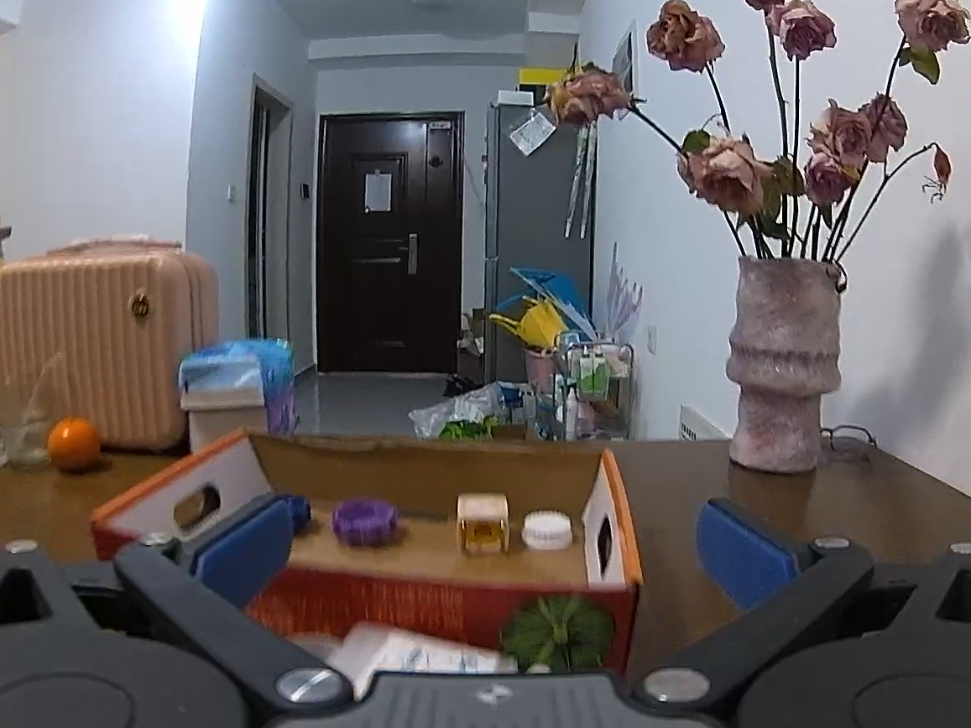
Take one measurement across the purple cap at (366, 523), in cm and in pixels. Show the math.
Physical size ≈ 5.4 cm
Edges: (331, 523), (399, 523)
Apparent size = 399 - 331 = 68 px
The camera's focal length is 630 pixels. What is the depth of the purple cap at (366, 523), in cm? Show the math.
Distance from the camera = focal length * physical size / apparent size = 630 * 5.4 / 68 = 50.0 cm
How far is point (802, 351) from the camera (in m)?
0.602
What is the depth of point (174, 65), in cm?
250.2
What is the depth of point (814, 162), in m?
0.507
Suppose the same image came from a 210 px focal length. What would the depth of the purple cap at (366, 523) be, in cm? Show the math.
Distance from the camera = focal length * physical size / apparent size = 210 * 5.4 / 68 = 16.7 cm
